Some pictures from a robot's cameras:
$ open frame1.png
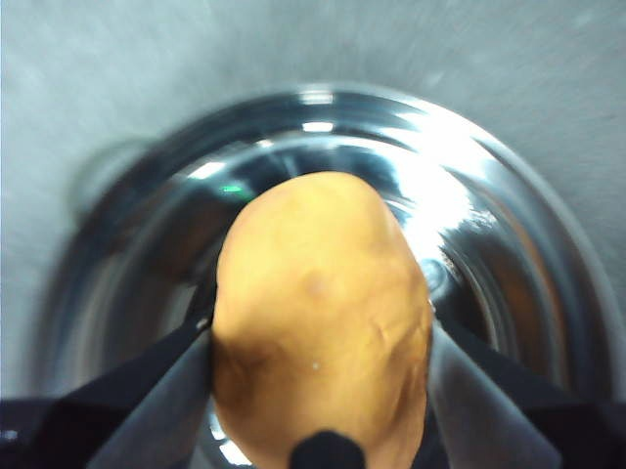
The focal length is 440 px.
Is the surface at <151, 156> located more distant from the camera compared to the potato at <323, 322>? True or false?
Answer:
true
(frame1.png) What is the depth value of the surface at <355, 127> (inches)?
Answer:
8.4 in
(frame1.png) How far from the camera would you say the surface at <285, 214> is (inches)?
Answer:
4.2 in
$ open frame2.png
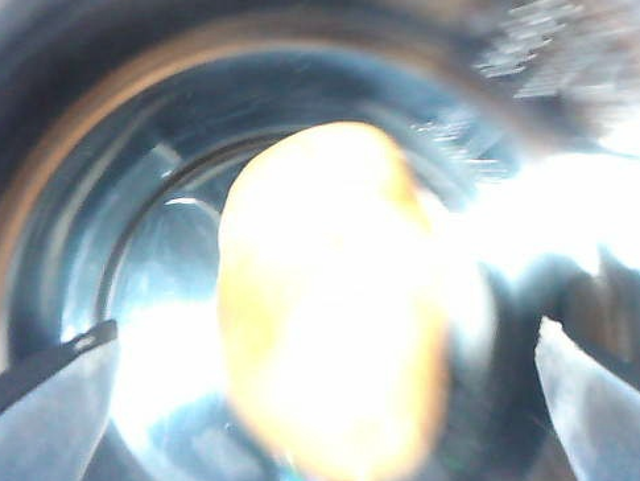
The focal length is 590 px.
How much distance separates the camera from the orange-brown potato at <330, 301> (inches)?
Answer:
5.4 in
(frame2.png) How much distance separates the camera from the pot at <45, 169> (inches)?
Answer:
7.1 in
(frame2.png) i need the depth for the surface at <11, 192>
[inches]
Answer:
6.9 in
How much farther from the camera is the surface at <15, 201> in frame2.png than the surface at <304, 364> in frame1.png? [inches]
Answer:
3.3 in
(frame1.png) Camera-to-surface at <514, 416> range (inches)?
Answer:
3.2 in
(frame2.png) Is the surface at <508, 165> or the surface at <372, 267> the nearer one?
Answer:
the surface at <372, 267>
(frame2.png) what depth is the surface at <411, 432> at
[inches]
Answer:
5.6 in
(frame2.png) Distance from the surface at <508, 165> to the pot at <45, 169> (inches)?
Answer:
5.6 in
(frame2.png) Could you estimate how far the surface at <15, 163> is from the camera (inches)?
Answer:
6.8 in
